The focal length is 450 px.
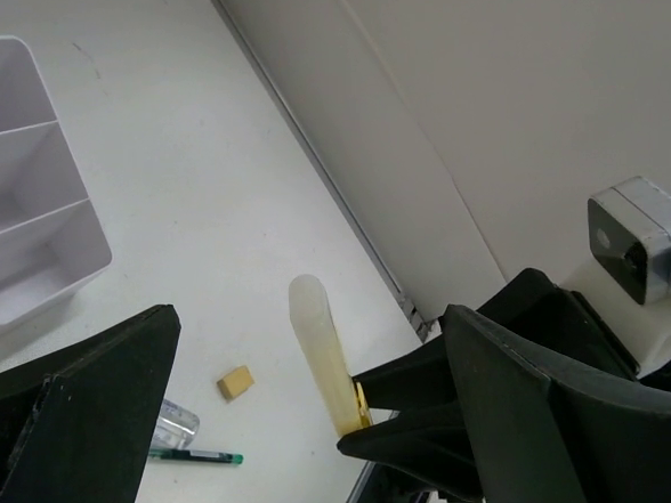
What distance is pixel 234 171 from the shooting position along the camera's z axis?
1.881ft

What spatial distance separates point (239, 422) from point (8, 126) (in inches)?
12.72

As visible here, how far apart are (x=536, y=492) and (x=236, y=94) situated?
637 millimetres

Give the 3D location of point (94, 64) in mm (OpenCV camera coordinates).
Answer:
(-257, -199, 473)

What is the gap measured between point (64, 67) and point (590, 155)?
0.647 m

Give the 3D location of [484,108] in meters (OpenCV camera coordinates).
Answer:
(0.214, -0.205, 0.651)

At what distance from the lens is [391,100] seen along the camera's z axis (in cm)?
70.3

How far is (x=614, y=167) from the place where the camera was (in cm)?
61.1

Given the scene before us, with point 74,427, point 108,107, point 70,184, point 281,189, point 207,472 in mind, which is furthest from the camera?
point 281,189

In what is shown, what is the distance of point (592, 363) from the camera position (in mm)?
190

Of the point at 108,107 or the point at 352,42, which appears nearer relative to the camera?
the point at 108,107

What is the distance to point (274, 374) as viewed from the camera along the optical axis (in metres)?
0.500

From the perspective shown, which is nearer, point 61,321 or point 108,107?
point 61,321

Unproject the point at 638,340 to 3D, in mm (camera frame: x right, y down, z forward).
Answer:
(134, 39, 197)

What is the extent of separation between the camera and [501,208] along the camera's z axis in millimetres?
696

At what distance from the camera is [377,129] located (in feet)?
2.394

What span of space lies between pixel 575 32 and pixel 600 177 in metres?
0.192

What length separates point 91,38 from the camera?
483 mm

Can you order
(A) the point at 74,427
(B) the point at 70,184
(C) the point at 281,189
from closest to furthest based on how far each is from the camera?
(A) the point at 74,427 < (B) the point at 70,184 < (C) the point at 281,189

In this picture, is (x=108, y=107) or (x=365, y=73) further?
(x=365, y=73)

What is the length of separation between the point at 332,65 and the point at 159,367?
0.677 m

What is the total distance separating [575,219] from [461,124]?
21.7 cm

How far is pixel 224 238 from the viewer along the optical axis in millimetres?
519
